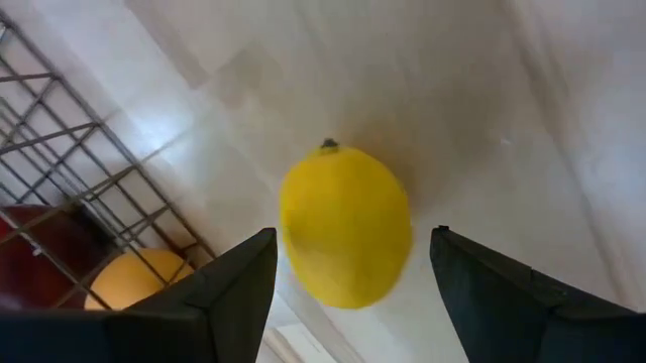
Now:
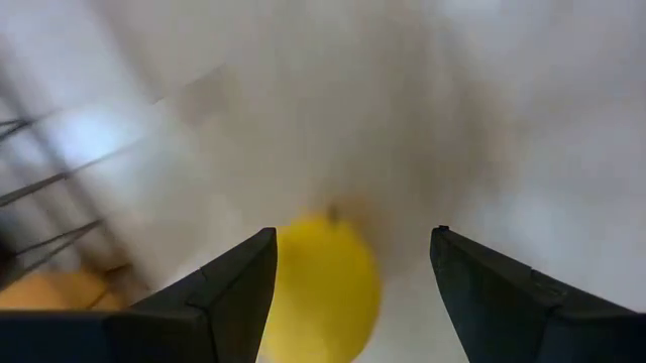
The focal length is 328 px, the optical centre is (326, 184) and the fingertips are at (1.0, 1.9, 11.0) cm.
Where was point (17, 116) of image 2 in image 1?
[90, 119]
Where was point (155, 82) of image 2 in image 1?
[194, 68]
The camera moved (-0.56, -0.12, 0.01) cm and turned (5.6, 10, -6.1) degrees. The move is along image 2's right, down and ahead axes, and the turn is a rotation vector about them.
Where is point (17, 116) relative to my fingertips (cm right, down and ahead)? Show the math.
Same point in image 1: (90, 119)
Lens distortion: small, but the point shifts too little to triangulate reliably
Estimated depth ≈ 15.2 cm
Right of the camera ≈ -14.5 cm
Down from the camera ≈ -3.2 cm
From the fingertips = (right, down, depth) - fingertips = (-14.5, -3.2, 15.2) - (1.0, 1.9, 11.0) = (-15.5, -5.1, 4.2) cm
Between the fingers? no
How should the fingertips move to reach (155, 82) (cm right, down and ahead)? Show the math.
Same point in image 1: (194, 68)
Lens distortion: small, but the point shifts too little to triangulate reliably
Estimated depth ≈ 13.4 cm
Right of the camera = (x - centre x) · depth / focal length = (155 - 326) · 13.4 / 328 = -7.0 cm
Down from the camera = (y - centre y) · depth / focal length = (82 - 184) · 13.4 / 328 = -4.2 cm
From the fingertips = (right, down, depth) - fingertips = (-7.0, -4.2, 13.4) - (1.0, 1.9, 11.0) = (-8.0, -6.1, 2.4) cm
Between the fingers? no
